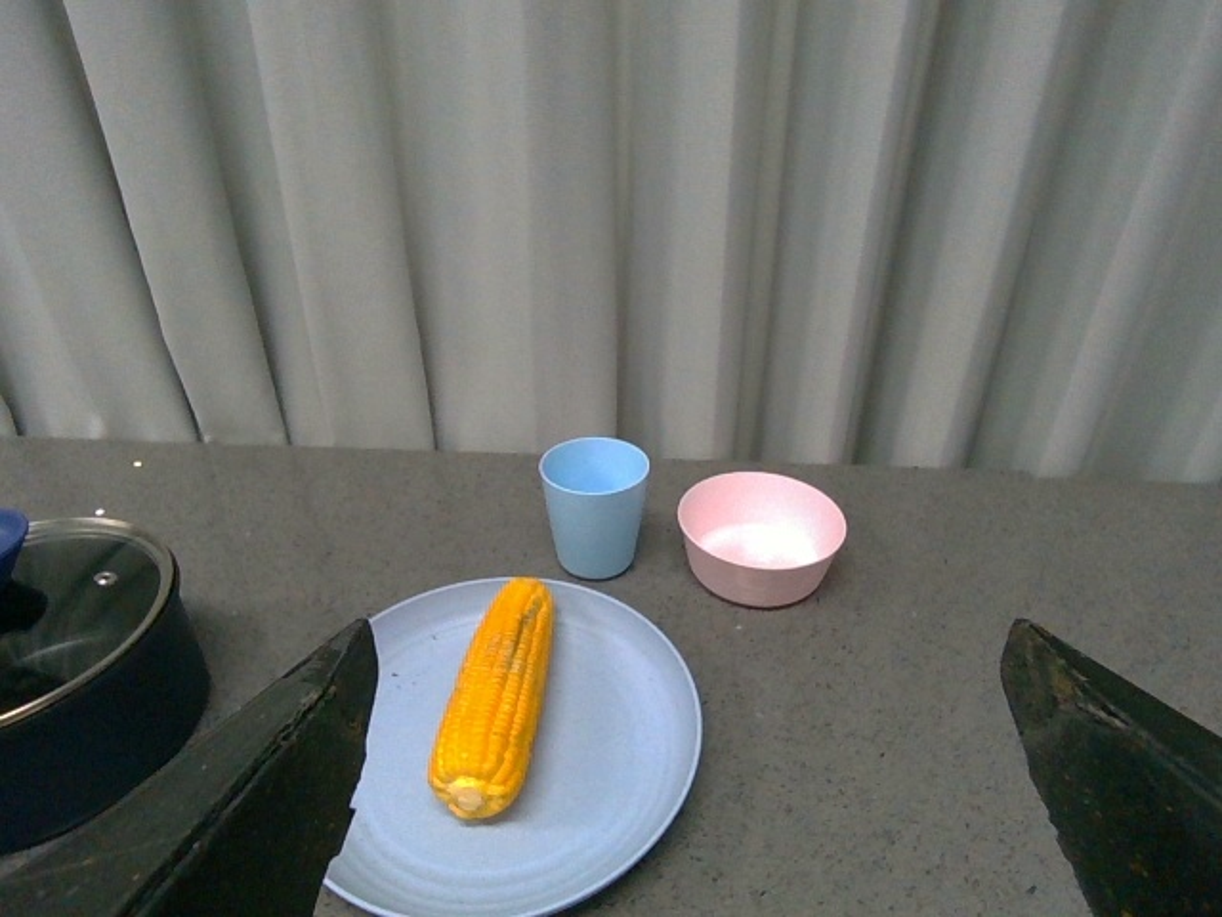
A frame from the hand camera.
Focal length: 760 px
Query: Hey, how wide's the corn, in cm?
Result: About 4.7 cm
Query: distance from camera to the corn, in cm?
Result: About 37.3 cm
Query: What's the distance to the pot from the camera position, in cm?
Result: About 36.4 cm
